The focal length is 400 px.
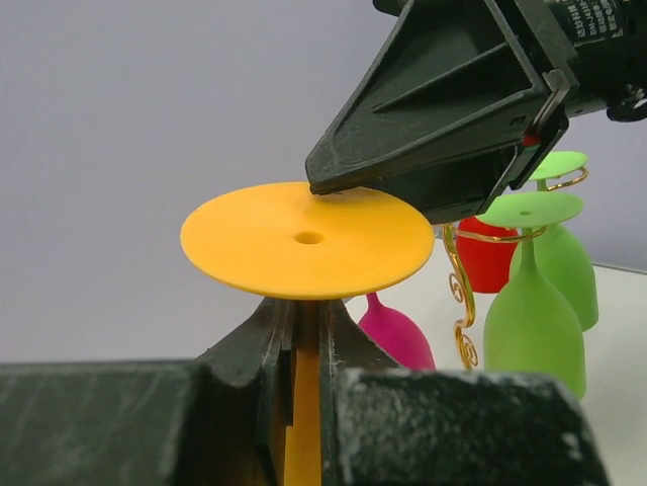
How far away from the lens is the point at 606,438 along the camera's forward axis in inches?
18.28

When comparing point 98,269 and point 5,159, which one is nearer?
point 5,159

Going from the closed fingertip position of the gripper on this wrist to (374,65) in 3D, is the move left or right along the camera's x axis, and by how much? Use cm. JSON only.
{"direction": "right", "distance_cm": 2.2}

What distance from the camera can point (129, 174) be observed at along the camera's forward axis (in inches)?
23.31

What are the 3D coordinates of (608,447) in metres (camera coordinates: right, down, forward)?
(0.326, 0.232, 0.455)

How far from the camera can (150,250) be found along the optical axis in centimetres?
63.5

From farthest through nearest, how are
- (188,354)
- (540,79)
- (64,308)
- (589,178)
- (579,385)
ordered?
(589,178) > (188,354) > (64,308) > (579,385) > (540,79)

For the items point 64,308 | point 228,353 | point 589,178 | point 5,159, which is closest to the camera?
point 228,353

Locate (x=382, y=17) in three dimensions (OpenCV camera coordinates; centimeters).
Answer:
(11.8, -49.3, 84.6)

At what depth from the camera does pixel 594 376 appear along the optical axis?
0.54m

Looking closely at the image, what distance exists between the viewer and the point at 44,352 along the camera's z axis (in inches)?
22.38

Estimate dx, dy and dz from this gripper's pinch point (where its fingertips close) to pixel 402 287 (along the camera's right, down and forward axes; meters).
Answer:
(0.171, 0.073, 0.734)

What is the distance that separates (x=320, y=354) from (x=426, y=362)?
0.979 feet

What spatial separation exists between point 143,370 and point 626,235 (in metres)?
0.95

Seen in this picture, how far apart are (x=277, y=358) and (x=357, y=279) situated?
0.03 metres

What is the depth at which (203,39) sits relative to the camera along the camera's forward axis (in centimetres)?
62.0

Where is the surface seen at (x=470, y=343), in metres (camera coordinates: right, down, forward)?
(0.166, 0.112, 0.458)

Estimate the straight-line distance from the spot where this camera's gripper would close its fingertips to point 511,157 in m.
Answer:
0.10

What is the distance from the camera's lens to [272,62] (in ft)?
2.31

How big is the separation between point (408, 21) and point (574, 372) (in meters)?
0.31

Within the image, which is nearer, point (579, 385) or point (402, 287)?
point (579, 385)

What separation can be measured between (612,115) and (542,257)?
222 mm

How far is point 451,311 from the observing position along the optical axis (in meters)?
0.76

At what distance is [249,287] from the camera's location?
92 mm

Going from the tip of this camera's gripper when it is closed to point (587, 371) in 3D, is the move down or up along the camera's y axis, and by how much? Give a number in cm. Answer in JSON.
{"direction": "down", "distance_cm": 16.0}

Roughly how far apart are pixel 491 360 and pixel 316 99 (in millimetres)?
608

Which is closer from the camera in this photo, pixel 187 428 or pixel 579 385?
pixel 187 428
